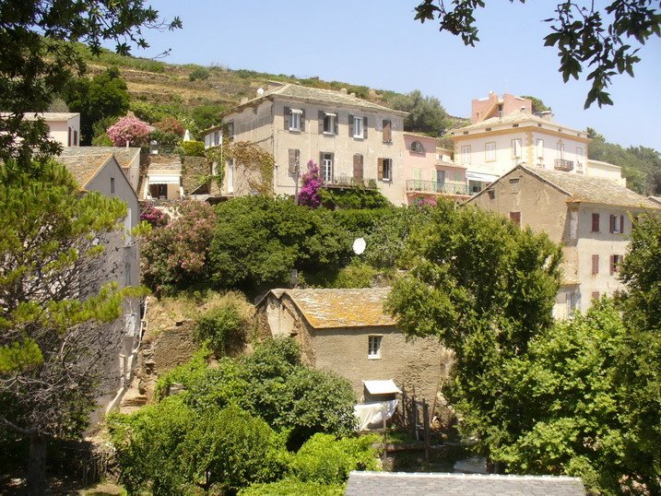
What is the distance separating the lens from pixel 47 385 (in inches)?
719

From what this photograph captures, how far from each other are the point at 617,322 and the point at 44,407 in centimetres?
1628

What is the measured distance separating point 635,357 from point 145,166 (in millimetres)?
38149

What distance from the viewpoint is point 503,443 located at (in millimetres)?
20719

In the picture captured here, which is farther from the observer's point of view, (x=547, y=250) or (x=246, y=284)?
(x=246, y=284)

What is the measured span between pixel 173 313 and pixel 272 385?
28.6ft

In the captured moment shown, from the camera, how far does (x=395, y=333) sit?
2752 cm

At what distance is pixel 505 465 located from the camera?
21.8 m

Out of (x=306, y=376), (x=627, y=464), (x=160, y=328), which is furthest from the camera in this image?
(x=160, y=328)

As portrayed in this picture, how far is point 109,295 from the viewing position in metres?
19.0

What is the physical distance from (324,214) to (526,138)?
1083 inches

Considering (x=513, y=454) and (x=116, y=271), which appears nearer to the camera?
(x=513, y=454)

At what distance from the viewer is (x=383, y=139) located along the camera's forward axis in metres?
45.3

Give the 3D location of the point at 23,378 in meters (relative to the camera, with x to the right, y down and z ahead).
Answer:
(-7.45, 3.16, 16.31)

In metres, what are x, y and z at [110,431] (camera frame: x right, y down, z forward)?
(-7.47, 6.23, 22.80)

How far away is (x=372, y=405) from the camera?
25.8 meters

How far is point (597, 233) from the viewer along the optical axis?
119 feet

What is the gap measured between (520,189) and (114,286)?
25444 mm

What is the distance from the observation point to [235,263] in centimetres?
3136

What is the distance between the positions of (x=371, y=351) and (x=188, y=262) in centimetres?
987

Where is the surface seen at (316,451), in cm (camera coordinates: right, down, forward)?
(-43, 639, 2112)

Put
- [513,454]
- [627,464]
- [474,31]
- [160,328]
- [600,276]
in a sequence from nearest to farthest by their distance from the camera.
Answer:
[474,31], [627,464], [513,454], [160,328], [600,276]
